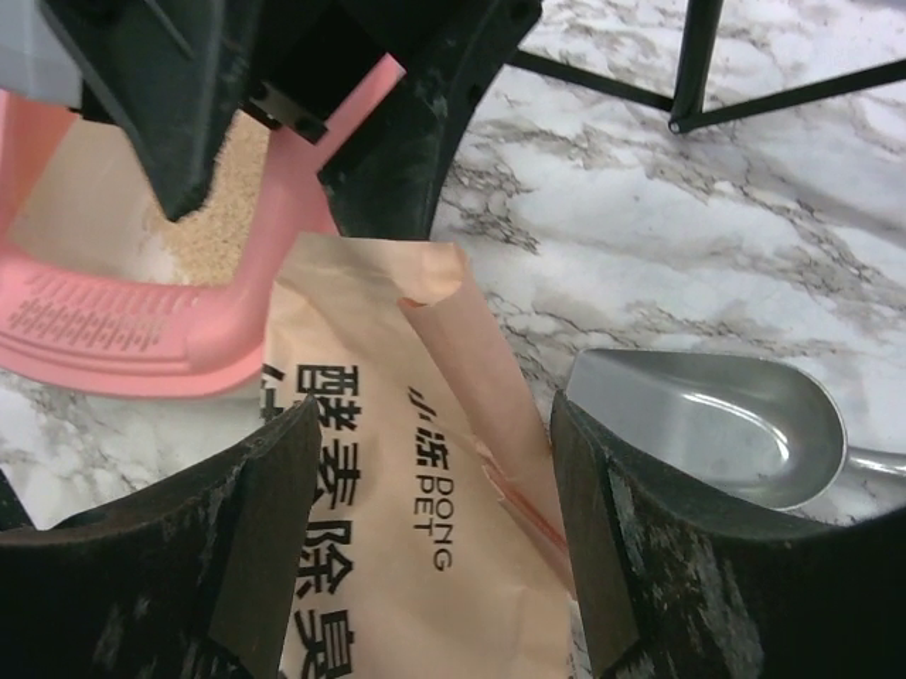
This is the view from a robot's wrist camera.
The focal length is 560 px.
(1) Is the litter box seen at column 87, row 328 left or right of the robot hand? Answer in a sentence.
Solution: Measured against the claw, the litter box lies left.
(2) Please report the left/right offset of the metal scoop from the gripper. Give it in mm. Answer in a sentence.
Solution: Lining my fingers up with the metal scoop takes a sideways move of 171 mm right.
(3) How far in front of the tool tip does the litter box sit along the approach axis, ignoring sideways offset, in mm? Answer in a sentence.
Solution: Moving straight along its axis, the tool tip reaches the level of the litter box after 142 mm.
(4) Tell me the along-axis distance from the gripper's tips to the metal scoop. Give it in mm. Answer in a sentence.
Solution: In the gripper's forward direction, the gap from the tips to the metal scoop measures 85 mm.
